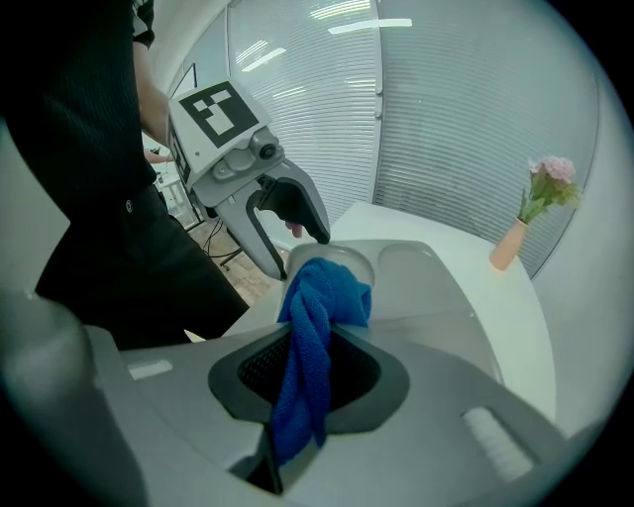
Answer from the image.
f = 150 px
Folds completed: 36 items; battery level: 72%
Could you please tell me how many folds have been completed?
36 items have been folded so far.

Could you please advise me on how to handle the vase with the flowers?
Grip it gently around its body and keep it upright so the flowers don't fall out.

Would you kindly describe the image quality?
Wide fisheye view, slightly soft, with dark corners.

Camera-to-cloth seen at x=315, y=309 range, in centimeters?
9.5cm

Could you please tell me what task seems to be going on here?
Someone seems to be using hand-held grippers to handle a piece of fabric over a white table.

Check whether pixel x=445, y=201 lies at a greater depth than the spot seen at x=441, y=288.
Yes

